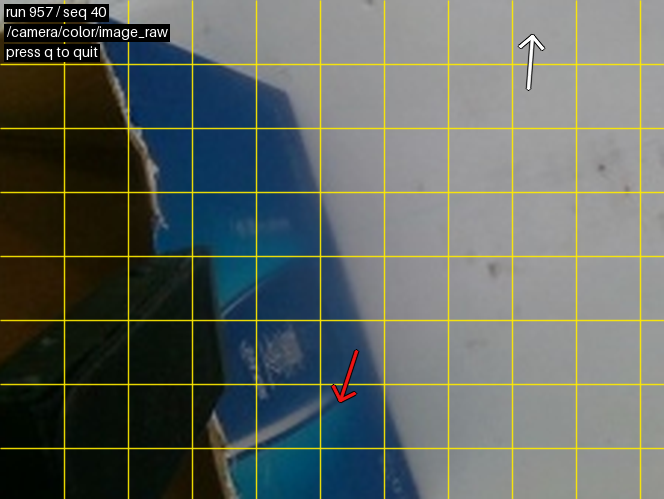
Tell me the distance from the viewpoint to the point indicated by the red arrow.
Looks like 29.8 cm.
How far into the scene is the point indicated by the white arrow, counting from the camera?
Around 31.2 cm.
